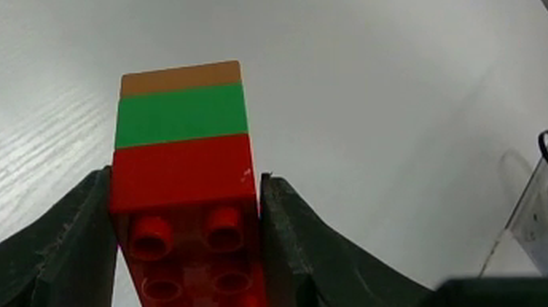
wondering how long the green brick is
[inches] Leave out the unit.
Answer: 1.2
